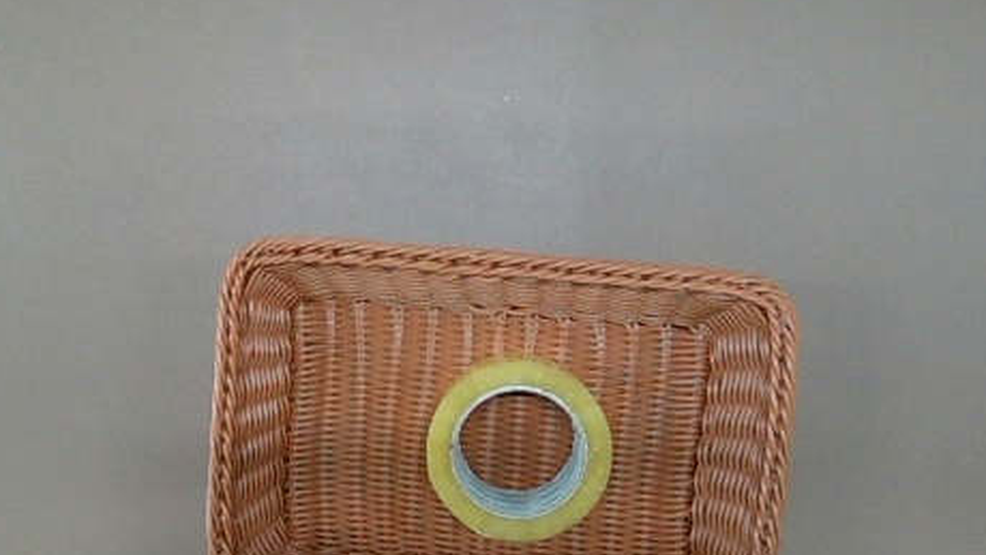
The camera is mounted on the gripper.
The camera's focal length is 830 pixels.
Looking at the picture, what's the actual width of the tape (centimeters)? 11.2 cm.
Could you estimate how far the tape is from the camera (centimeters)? 50.4 cm.
